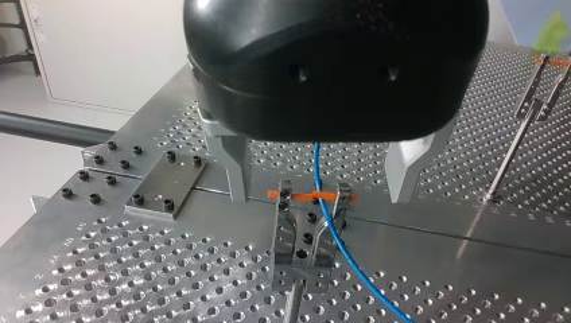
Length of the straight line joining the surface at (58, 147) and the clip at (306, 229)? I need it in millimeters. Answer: 1535mm
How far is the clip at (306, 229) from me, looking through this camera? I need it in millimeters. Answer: 401mm
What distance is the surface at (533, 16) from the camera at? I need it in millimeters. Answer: 1023mm
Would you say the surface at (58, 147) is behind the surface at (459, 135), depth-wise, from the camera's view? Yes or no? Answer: yes
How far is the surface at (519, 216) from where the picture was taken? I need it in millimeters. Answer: 451mm
